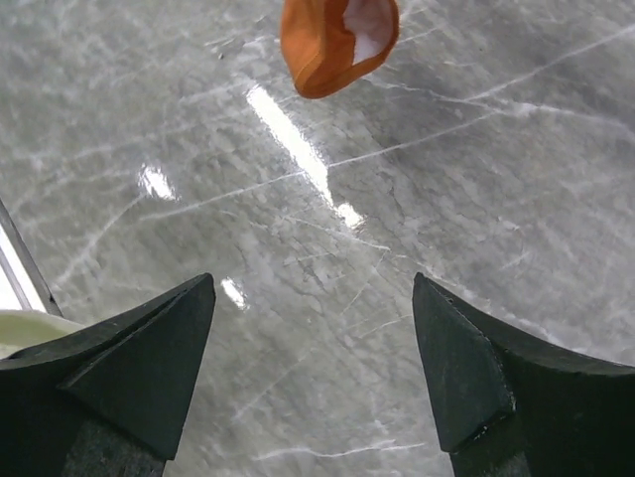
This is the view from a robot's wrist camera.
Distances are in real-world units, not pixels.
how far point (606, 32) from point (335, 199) roughly 28.0 cm
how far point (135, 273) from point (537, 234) roughly 34.3 cm
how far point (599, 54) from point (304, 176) roughly 27.8 cm
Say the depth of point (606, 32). Approximately 33.9 cm.
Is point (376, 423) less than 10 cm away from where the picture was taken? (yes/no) No
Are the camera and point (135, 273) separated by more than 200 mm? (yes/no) Yes
